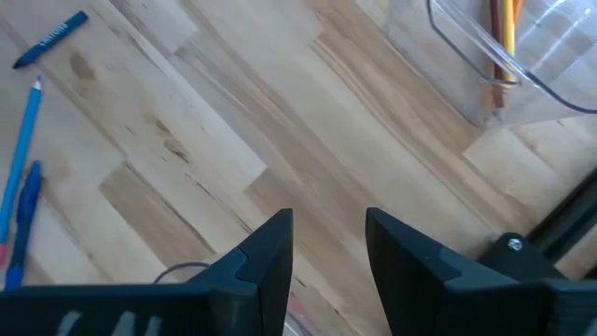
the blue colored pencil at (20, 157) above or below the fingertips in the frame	above
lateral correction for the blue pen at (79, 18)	left
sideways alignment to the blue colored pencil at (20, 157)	28.6 cm to the left
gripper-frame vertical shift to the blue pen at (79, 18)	9.2 cm up
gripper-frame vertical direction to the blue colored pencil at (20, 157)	down
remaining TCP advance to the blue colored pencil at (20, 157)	17.9 cm
